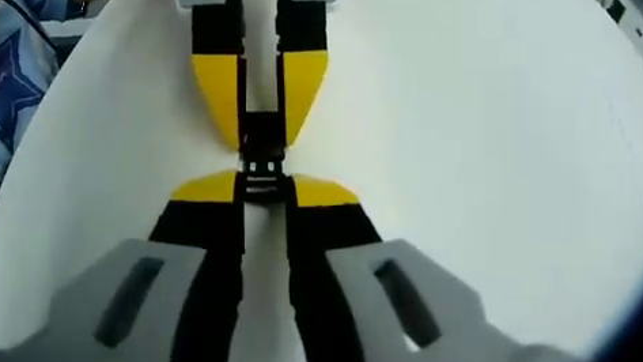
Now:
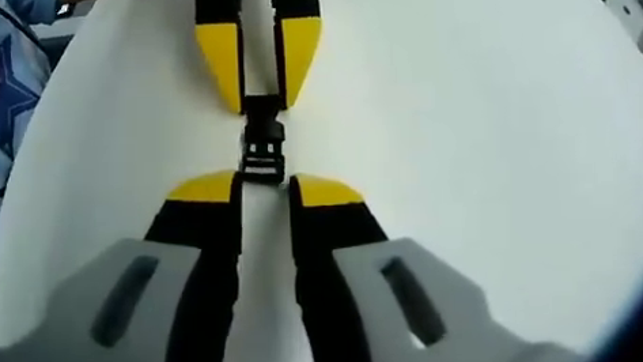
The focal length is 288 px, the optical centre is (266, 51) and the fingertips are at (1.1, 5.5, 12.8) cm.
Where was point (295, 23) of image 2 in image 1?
[298, 58]
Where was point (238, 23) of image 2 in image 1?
[240, 52]
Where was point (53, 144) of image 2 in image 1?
[52, 143]
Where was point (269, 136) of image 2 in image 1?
[270, 155]
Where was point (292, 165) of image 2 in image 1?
[291, 170]
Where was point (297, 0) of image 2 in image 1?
[301, 32]
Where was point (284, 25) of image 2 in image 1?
[286, 59]
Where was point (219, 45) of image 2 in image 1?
[216, 79]
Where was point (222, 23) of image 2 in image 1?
[220, 55]
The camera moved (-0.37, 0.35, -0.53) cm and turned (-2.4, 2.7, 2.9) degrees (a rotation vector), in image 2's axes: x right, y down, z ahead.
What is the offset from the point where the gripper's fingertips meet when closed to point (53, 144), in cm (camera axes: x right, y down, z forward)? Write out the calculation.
Same point in image 1: (52, 143)
Lens distortion: too large to triangulate
Depth: about 13.4 cm
Right of the camera: about -13.2 cm
Down from the camera: about 5.8 cm
From the fingertips = (right, down, depth) - fingertips = (-13.2, 5.8, 13.4) - (1.1, 5.5, 12.8) = (-14.3, 0.3, 0.6) cm
Between the fingers? no
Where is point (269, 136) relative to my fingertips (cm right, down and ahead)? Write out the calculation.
Same point in image 1: (270, 155)
Lens distortion: small
Corrected for the turn = (270, 155) rotated by (2.4, -2.7, -2.9) degrees = (261, 142)
Disparity in x = 261 - 269 = -8 px, too small to triangulate
Depth: about 13.9 cm
Right of the camera: about 0.1 cm
Down from the camera: about 4.3 cm
From the fingertips = (right, down, depth) - fingertips = (0.1, 4.3, 13.9) - (1.1, 5.5, 12.8) = (-1.0, -1.2, 1.1) cm
Between the fingers? maybe
